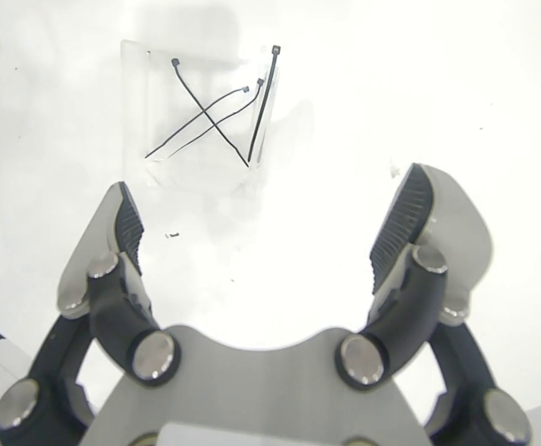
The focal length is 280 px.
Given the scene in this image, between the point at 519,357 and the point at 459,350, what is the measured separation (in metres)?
0.431

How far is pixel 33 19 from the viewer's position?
5.89 inches

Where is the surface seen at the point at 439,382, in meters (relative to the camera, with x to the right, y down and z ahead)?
(0.213, 0.193, 0.410)

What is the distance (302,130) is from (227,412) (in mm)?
192

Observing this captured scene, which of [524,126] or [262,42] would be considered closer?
[262,42]

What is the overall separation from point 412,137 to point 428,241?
0.177m

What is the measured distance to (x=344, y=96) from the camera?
0.200m

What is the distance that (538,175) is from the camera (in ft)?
0.845

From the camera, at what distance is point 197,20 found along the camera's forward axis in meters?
0.160

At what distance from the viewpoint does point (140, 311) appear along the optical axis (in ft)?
0.256

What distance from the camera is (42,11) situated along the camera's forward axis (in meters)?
0.148

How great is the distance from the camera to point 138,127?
19.7 centimetres

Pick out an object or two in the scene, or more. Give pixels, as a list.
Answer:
- ties (211, 118)
- clear box (187, 170)

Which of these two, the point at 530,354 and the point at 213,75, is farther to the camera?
the point at 530,354

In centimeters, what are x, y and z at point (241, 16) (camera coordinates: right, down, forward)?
(-2.0, -14.4, 16.2)

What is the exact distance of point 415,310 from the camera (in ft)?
0.242

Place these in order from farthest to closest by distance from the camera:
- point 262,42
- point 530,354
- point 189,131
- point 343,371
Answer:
point 530,354, point 189,131, point 262,42, point 343,371

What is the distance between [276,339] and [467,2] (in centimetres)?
35.9
